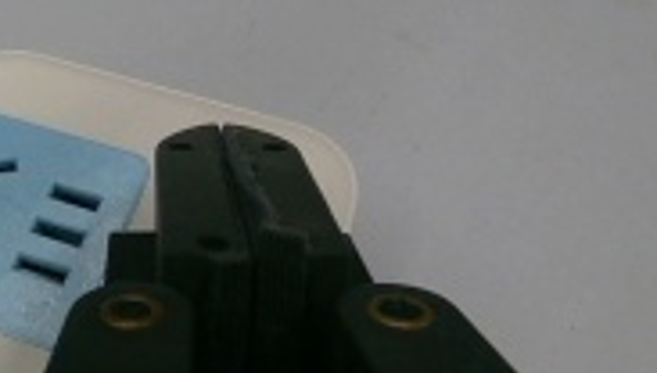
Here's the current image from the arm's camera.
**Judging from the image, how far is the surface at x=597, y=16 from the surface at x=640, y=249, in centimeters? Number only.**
5.9

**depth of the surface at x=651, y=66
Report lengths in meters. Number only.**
0.184

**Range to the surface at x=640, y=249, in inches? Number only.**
6.3

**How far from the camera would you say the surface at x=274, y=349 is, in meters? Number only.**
0.082

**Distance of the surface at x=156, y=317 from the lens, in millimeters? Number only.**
71

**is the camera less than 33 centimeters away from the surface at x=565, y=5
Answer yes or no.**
Yes.

